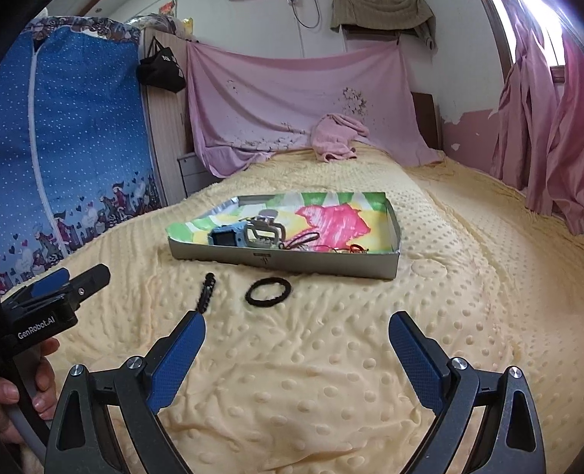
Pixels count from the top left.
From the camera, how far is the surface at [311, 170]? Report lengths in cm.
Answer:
Its depth is about 92.0 cm.
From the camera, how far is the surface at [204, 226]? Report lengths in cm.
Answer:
Its depth is about 44.2 cm.
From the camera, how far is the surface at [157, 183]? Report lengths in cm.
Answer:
Its depth is about 130.5 cm.
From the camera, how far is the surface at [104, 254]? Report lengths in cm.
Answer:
Its depth is about 36.4 cm.
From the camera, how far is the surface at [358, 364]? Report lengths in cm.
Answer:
Its depth is about 15.8 cm.
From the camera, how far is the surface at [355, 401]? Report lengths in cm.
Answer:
Its depth is about 13.2 cm.
